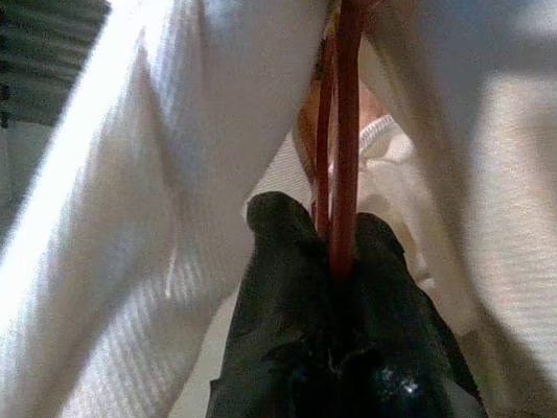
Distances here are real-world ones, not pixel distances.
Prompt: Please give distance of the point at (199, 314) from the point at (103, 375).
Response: approximately 16 mm

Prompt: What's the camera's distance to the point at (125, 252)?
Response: approximately 64 mm

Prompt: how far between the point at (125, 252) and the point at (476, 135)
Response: approximately 66 mm

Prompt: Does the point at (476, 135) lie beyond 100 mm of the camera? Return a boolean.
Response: false

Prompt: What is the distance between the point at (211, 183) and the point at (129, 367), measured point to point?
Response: approximately 29 mm

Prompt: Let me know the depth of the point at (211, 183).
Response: approximately 66 mm

